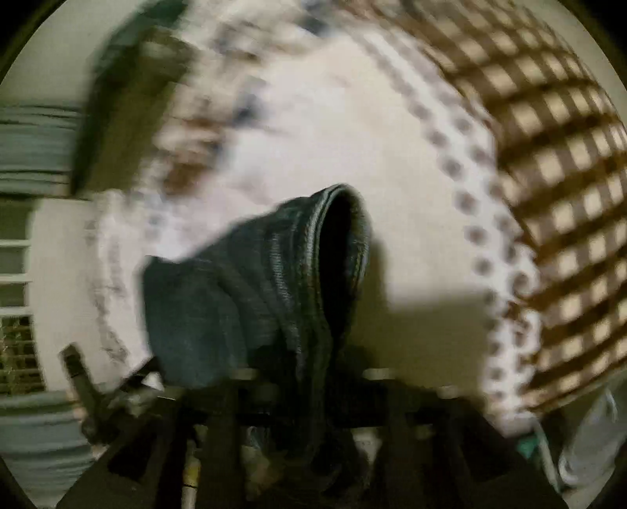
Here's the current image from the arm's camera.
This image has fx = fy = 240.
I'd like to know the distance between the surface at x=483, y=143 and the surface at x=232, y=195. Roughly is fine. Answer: About 18 cm.
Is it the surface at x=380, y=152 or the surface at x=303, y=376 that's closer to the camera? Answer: The surface at x=303, y=376.
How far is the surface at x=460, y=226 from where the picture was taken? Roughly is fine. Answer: About 11 cm.
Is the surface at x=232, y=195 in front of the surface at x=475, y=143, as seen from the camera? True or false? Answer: False.
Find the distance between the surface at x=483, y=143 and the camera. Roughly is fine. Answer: About 10 cm.
